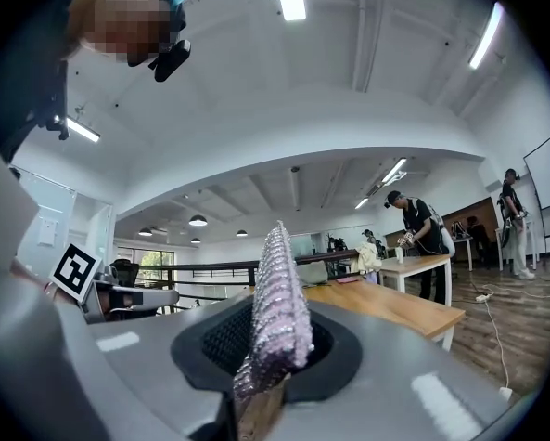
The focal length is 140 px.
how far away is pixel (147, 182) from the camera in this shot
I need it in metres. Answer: 2.082 m
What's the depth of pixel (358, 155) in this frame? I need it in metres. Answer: 1.575 m
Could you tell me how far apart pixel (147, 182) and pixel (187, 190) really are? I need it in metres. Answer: 1.127 m
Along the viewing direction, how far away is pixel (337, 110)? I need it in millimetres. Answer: 1699 mm
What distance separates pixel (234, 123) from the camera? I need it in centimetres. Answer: 194.3 cm
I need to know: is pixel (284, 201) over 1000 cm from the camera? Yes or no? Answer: No
